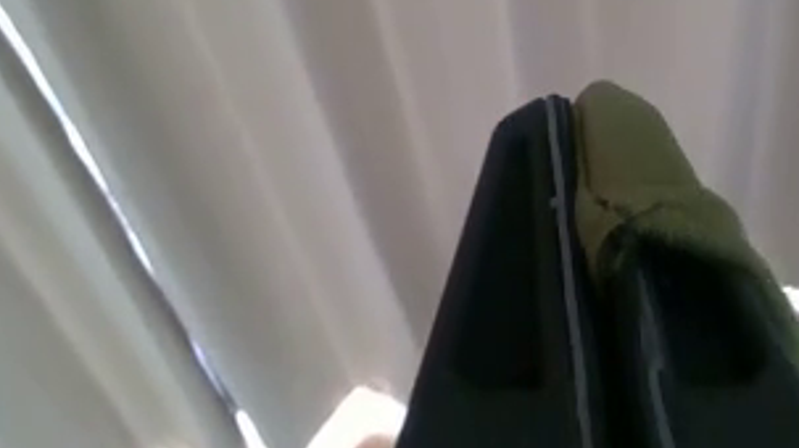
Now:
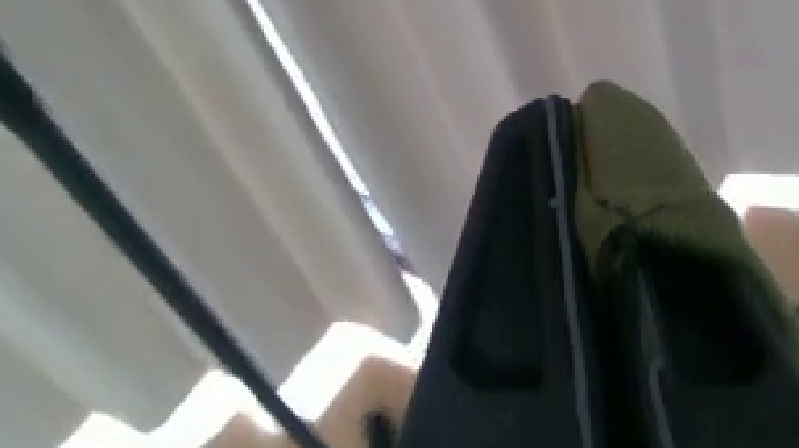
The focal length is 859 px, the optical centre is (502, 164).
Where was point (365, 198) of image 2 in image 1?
[185, 327]
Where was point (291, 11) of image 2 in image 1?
[101, 108]
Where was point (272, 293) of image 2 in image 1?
[67, 411]
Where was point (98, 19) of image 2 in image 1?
out of view
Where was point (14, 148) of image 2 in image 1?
out of view
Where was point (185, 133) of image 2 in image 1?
out of view
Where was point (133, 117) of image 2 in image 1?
out of view
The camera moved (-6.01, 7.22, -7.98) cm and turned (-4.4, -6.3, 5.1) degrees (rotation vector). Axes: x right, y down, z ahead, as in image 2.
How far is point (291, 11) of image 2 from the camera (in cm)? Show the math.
In image 1: (101, 108)
Lens distortion: small
With the camera's turn undone = (101, 108) rotated by (4.4, 6.3, -5.1) degrees = (203, 76)
Disparity in x = 203 - 291 = -88 px
Pixels from centre = 203 - 502 = -299 px
Depth = (focal length · move right - pixels from centre · move ahead) / disparity = (859 · (-6.01) - (-299) · (-7.98)) / (-88) = (-5162.59 - 2386.02) / (-88) = -7548.61 / (-88) = 85.8 cm
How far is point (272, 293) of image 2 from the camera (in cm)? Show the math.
In image 1: (67, 411)
Lens distortion: small
With the camera's turn undone = (67, 411) rotated by (4.4, 6.3, -5.1) degrees = (206, 362)
Disparity in y = 362 - 293 = 69 px
Pixels from centre = 362 - 164 = 198 px
Depth = (focal length · move down - pixels from centre · move ahead) / disparity = (859 · 7.22 - 198 · (-7.98)) / 69 = (6201.98 - (-1580.04)) / 69 = 7782.02 / 69 = 112.8 cm
